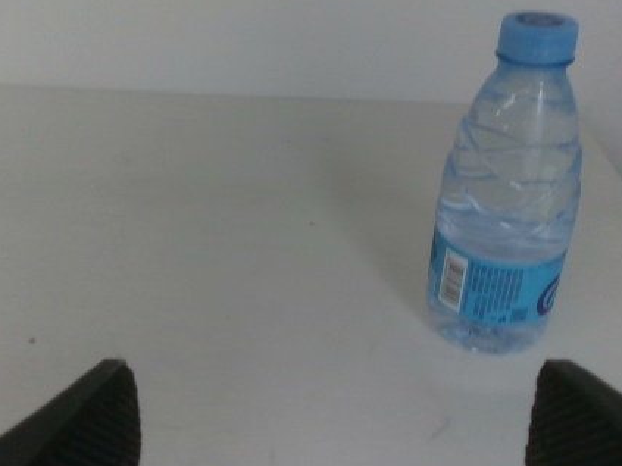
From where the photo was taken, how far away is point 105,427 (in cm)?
10.0

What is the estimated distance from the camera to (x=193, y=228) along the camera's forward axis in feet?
1.45

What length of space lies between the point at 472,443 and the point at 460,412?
0.02 m

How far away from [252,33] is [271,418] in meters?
0.40

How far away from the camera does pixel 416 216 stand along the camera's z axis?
462 mm

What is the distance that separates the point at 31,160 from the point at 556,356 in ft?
1.31

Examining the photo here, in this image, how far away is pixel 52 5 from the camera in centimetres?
59.8

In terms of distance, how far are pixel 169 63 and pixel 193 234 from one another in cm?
25.1

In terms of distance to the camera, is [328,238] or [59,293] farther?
[328,238]

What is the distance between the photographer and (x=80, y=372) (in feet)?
1.09

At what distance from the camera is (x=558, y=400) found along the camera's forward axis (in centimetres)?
10.7

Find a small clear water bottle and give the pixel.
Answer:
[508,199]

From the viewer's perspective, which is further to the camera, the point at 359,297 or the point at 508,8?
the point at 508,8

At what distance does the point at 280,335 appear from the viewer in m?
0.36

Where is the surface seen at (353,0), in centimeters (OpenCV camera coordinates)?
(3.7, -20.4, 58.2)

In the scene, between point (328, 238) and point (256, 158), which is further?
point (256, 158)

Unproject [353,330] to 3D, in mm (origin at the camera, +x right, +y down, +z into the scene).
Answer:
(23, 53, 362)

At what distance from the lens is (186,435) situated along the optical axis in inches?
11.80
